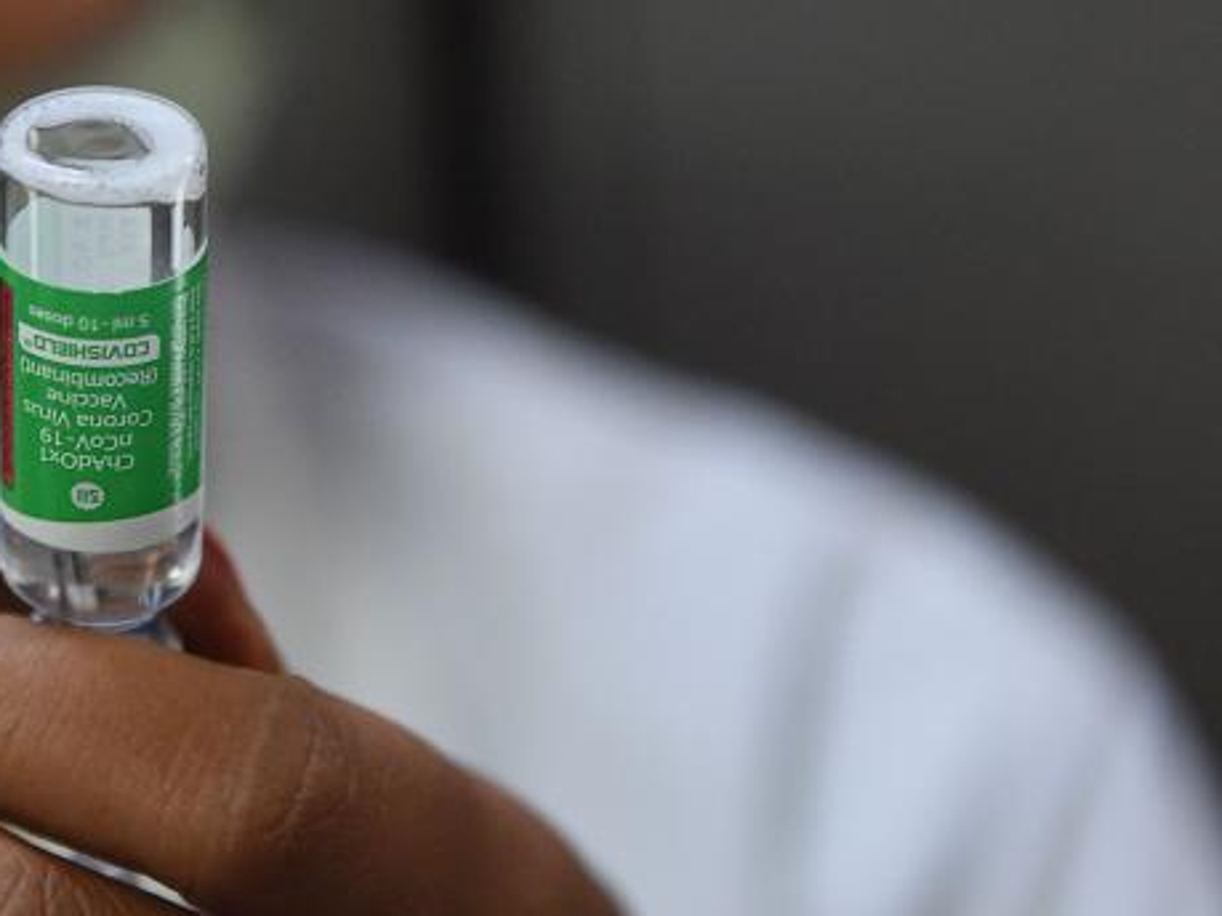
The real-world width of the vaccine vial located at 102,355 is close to 1.8 centimeters.
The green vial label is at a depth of 32.5 centimeters.
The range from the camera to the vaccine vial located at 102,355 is 32.2 centimeters.
